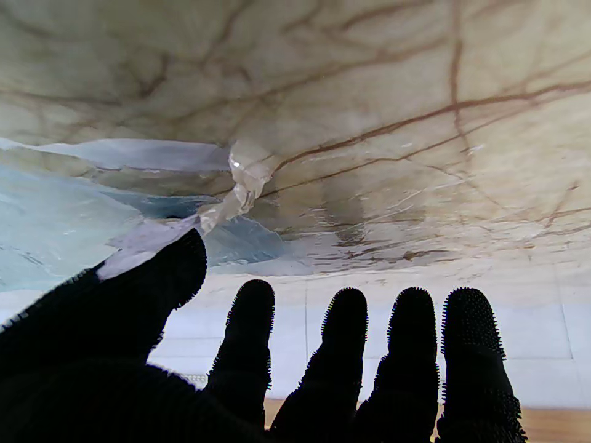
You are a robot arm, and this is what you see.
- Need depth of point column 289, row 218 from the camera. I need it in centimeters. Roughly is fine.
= 11
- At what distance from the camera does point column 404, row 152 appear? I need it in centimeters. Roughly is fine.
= 7
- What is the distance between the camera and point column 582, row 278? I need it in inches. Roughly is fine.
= 8
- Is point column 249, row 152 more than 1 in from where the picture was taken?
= yes
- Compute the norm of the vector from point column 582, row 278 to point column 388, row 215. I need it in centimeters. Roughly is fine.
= 20
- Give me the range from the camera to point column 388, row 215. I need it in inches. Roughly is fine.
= 4
